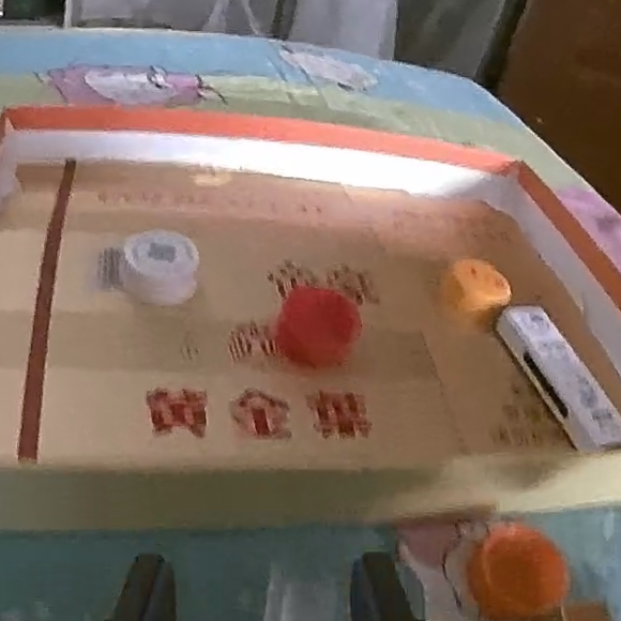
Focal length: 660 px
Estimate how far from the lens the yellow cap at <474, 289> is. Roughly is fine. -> ~0.27 meters.
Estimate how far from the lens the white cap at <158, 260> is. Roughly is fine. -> ~0.24 meters.
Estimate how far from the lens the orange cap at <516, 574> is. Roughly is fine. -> ~0.18 meters.
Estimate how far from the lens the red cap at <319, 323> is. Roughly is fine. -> ~0.24 meters.
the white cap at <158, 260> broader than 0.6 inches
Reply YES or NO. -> YES.
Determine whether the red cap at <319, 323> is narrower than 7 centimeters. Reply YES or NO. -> YES.
